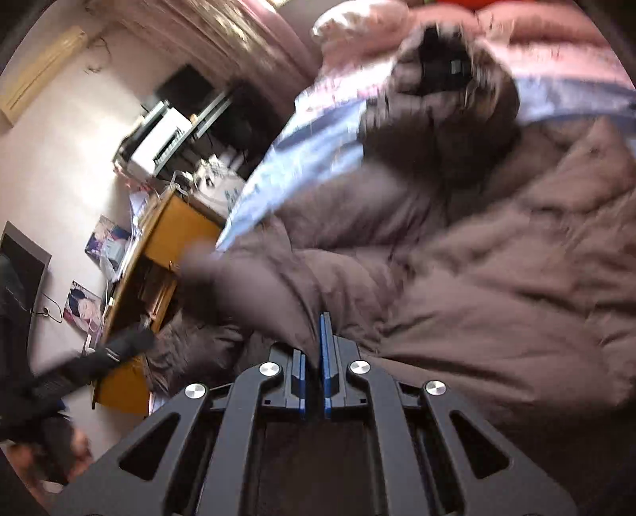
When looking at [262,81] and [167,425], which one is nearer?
[167,425]

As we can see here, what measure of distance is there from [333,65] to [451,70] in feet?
2.67

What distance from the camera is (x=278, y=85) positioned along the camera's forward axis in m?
1.31

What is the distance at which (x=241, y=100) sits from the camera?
144.3 cm

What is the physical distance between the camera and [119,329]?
0.88 m

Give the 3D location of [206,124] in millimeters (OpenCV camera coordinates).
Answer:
(-686, -854, 1270)

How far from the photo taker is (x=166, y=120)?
111.1 cm

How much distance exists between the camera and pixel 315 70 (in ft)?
3.96

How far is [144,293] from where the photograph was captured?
3.319 feet

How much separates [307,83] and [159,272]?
142.7 centimetres

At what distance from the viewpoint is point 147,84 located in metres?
1.18

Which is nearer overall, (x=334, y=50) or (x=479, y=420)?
(x=479, y=420)

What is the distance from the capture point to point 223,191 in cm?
147.5

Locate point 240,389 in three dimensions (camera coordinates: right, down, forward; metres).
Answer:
(-0.024, 0.042, 0.069)

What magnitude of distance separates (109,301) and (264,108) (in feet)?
5.45

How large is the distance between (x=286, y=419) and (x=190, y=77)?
2220 mm

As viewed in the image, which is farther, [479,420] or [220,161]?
[220,161]
